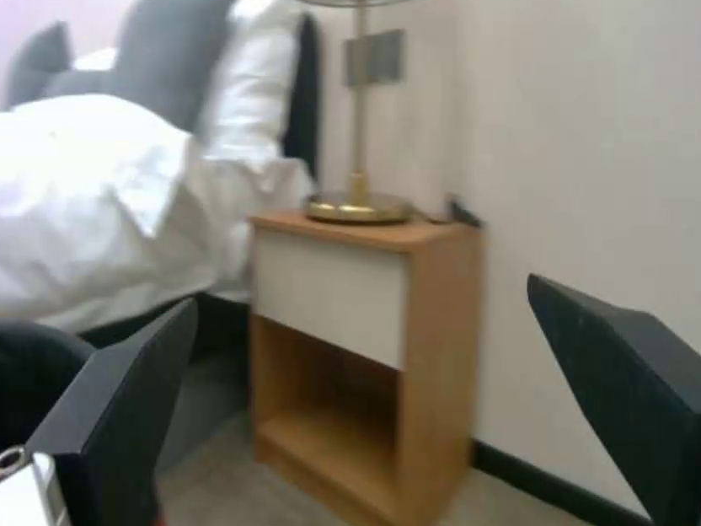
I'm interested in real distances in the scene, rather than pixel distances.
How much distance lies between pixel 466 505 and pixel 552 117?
2.011 feet

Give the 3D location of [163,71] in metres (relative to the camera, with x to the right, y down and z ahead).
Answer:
(-0.433, -0.334, 0.933)

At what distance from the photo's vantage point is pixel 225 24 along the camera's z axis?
3.301ft

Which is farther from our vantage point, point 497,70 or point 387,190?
point 387,190

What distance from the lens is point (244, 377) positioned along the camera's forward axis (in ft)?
3.796

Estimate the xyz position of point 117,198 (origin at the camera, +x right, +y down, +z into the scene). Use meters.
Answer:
(-0.389, -0.081, 0.671)

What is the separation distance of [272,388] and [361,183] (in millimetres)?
417

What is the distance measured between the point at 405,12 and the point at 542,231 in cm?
49.2

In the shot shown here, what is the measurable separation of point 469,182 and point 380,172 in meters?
0.236

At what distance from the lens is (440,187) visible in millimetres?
977

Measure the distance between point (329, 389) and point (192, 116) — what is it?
2.055 feet

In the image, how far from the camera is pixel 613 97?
2.486ft

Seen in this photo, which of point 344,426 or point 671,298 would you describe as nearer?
point 671,298

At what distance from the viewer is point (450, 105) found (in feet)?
3.091

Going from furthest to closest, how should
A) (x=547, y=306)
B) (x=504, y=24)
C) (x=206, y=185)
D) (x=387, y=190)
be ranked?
(x=387, y=190)
(x=504, y=24)
(x=206, y=185)
(x=547, y=306)

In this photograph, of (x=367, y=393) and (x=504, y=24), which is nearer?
(x=504, y=24)

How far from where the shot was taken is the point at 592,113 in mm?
780

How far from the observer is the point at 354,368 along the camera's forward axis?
1147mm

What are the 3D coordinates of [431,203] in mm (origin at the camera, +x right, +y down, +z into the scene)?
(191, -106, 992)

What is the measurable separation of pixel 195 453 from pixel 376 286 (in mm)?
590

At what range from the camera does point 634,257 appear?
76.4 cm

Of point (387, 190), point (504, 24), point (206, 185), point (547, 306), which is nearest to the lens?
point (547, 306)

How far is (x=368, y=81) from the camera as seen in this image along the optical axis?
1.066 m
